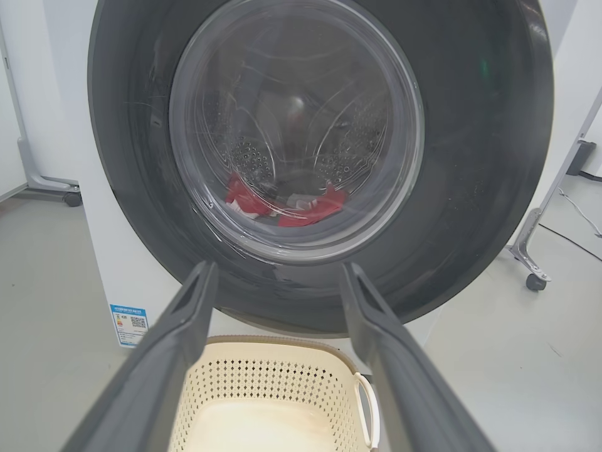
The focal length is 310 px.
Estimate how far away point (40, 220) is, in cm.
93.3
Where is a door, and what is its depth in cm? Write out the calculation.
Position in the image: (484, 157)
Opposite edges: (102, 168), (542, 168)
Size in the image = 542 − 102 = 440 px
Physical size ≈ 46.5 cm
Depth = focal length × physical size ÷ size in the image = 310 × 46.5 ÷ 440 = 32.8 cm
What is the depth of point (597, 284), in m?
1.031
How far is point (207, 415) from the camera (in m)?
0.492
